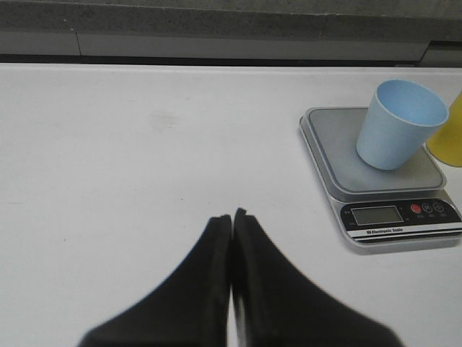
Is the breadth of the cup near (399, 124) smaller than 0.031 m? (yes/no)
No.
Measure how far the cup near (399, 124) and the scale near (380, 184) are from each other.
It comes to 0.079 m.
